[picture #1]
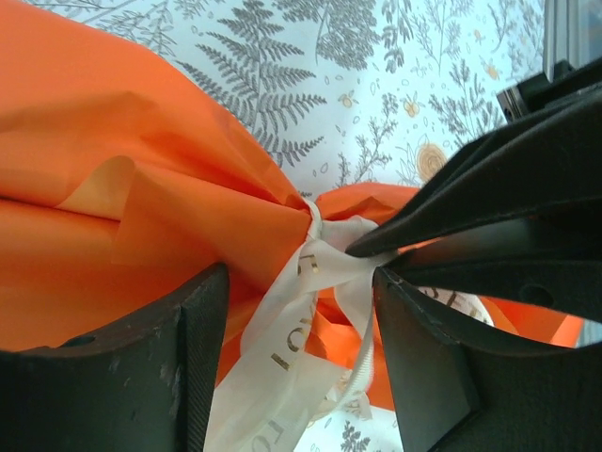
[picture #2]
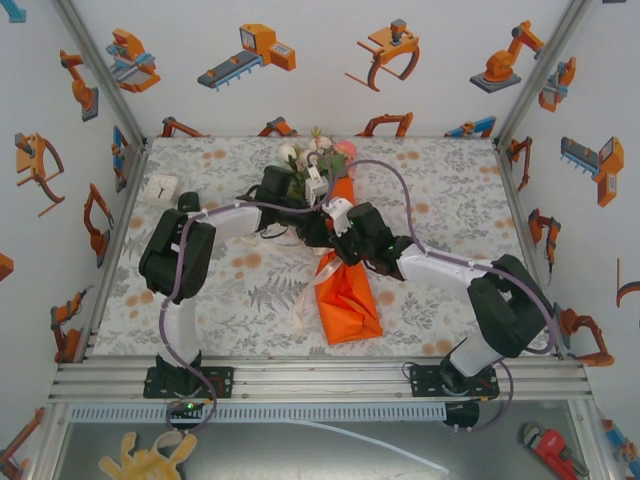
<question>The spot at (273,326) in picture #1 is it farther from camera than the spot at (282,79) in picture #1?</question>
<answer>no</answer>
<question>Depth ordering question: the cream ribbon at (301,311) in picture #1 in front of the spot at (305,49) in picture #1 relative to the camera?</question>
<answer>yes</answer>
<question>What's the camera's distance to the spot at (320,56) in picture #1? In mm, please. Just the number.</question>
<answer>267</answer>
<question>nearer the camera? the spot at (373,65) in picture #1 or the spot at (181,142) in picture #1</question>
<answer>spot at (181,142) in picture #1</answer>
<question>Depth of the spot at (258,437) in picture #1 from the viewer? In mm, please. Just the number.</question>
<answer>149</answer>
